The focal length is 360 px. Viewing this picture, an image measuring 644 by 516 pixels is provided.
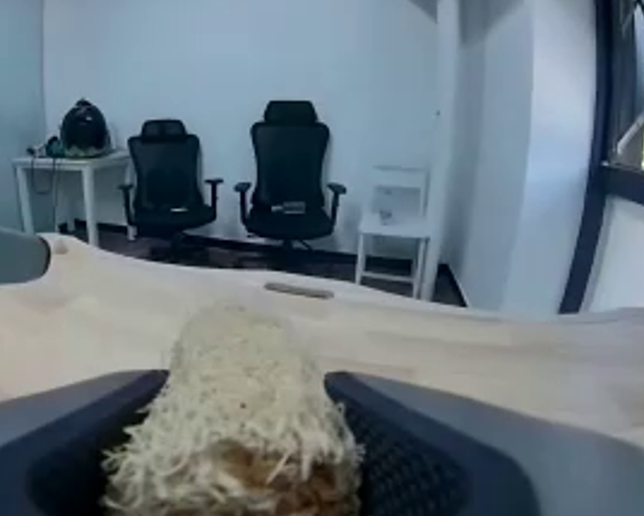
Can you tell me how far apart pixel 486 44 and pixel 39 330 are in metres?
2.198

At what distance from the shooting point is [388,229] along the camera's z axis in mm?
2126

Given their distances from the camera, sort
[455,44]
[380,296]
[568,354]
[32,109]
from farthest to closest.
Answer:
1. [32,109]
2. [455,44]
3. [380,296]
4. [568,354]

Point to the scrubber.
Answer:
(236, 478)

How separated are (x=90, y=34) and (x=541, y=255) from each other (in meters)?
3.380

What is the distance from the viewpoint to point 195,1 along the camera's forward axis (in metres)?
2.111

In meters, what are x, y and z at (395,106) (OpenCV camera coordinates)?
(0.508, -0.975, 2.267)

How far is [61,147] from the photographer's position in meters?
2.091

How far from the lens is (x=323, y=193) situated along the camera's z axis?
238.9cm

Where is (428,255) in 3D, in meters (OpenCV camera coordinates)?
(0.619, -0.006, 2.127)

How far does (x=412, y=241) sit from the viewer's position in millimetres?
2468

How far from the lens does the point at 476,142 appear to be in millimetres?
1987

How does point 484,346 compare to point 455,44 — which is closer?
point 484,346

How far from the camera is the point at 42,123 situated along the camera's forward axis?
238.0cm

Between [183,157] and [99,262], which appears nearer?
[99,262]

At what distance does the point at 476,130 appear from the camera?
197.1cm

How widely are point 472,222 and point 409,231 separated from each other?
0.359 meters

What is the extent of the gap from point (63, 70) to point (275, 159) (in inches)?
81.66
